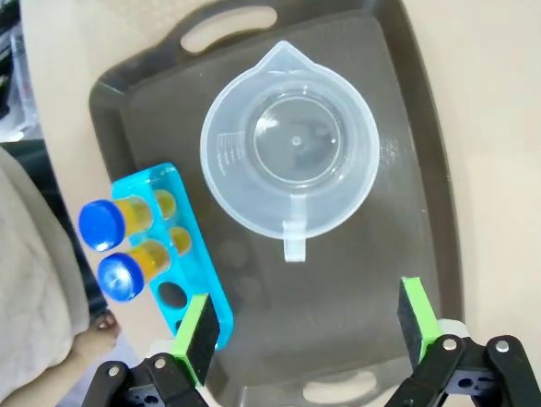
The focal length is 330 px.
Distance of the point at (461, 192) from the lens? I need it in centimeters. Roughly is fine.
Around 28 centimeters.
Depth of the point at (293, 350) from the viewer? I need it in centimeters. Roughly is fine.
Around 34 centimeters.
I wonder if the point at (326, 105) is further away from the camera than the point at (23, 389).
No
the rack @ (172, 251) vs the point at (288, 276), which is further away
The point at (288, 276) sits farther back.
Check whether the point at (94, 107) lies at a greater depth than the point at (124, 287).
Yes
